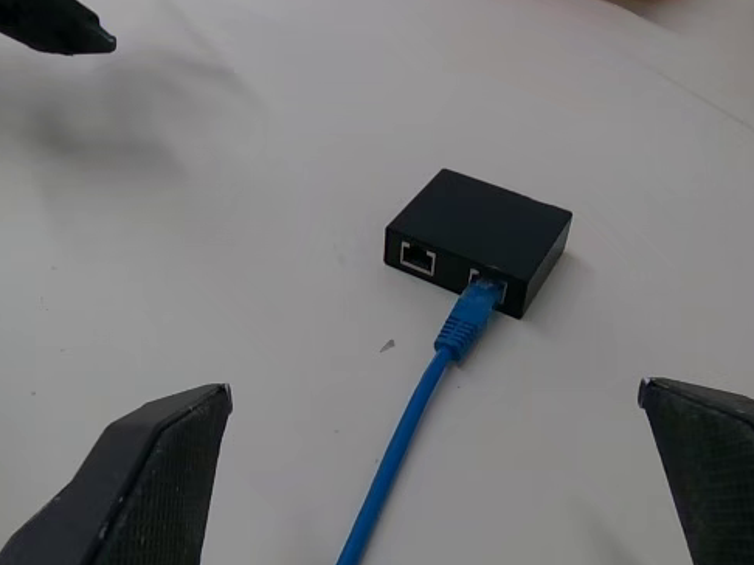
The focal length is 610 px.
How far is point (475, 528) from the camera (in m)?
0.157
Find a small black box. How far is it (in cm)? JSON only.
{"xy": [467, 228], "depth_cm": 21.6}
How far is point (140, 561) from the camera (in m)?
0.066
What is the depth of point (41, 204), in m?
0.246
